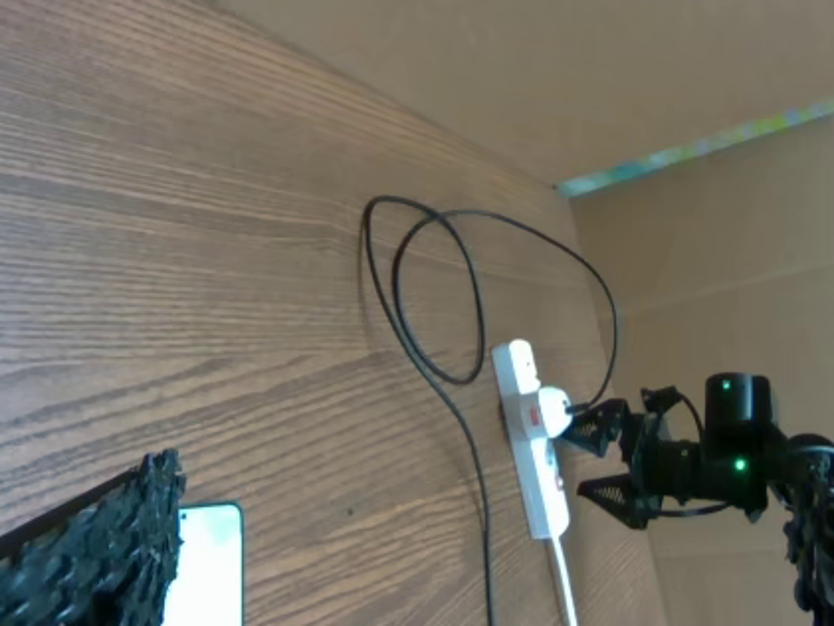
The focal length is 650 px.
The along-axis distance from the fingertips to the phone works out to 0.15 m.
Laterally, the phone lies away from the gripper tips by 0.15 m left.
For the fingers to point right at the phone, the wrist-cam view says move down.
